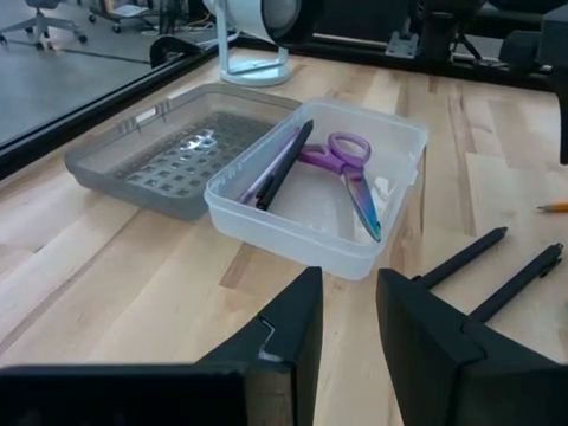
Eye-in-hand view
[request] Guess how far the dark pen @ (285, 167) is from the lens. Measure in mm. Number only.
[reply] 344
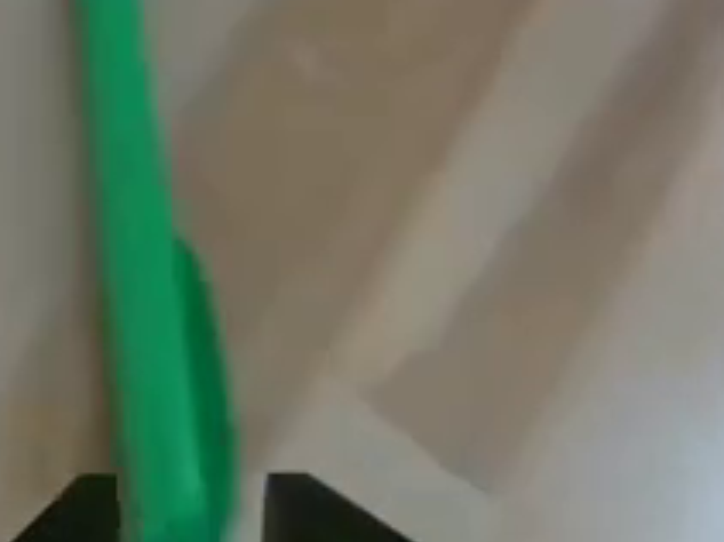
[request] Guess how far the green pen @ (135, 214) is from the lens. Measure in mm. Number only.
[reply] 167
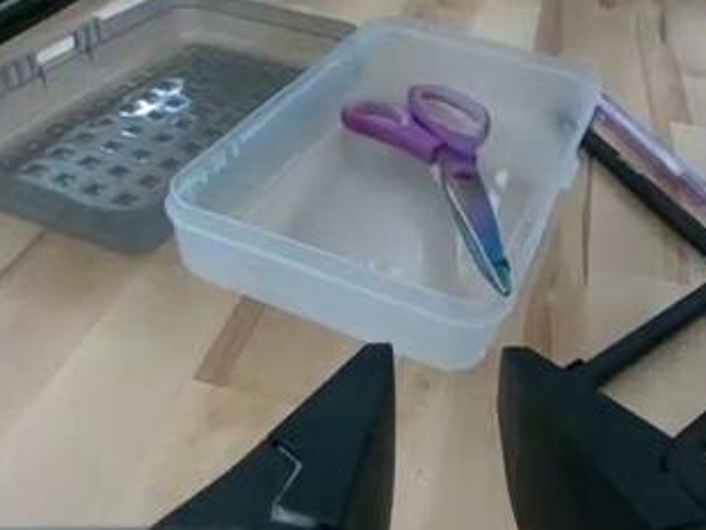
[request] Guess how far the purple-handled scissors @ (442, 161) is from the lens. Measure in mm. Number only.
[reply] 325
